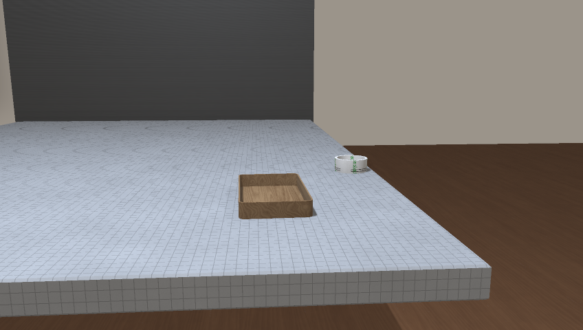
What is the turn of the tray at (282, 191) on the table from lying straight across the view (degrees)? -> 84 degrees
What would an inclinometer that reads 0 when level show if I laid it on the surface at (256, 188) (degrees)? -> 2 degrees
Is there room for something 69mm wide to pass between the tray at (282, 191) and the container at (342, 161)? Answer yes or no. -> yes
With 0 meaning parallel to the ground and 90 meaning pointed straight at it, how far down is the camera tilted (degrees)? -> 11 degrees
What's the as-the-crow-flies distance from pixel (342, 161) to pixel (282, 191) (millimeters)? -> 152mm
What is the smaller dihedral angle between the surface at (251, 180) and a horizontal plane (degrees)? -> 90 degrees
